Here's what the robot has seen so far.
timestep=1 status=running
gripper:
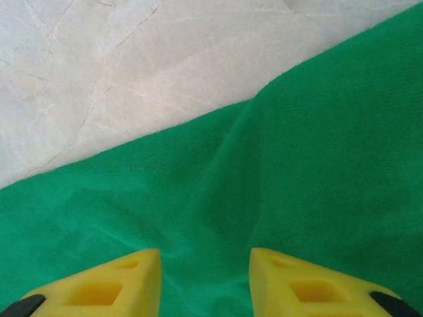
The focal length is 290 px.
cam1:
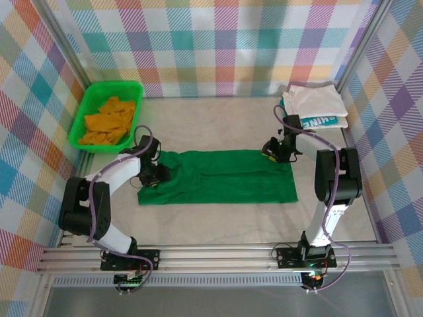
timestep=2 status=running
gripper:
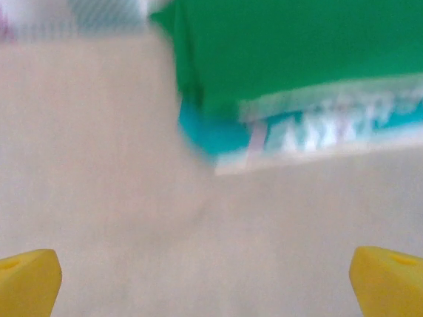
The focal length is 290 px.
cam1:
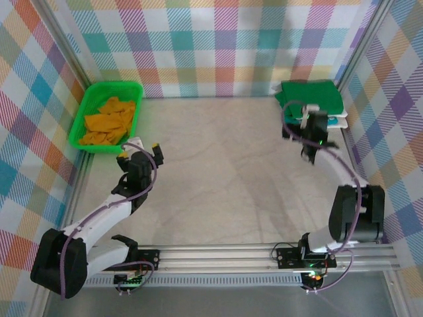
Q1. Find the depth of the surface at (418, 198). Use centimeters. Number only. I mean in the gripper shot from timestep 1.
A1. 7.7

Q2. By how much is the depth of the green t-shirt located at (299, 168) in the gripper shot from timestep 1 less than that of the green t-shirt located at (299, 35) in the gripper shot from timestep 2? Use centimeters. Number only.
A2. 17.9

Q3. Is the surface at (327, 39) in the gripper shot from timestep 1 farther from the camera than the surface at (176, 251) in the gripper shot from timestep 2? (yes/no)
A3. No.

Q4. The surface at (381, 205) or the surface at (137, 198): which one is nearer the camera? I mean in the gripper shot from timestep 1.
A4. surface at (381, 205)

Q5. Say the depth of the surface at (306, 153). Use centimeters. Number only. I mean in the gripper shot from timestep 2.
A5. 28.7

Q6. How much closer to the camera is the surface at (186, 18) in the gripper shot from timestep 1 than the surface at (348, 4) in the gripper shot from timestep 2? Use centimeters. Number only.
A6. 18.5

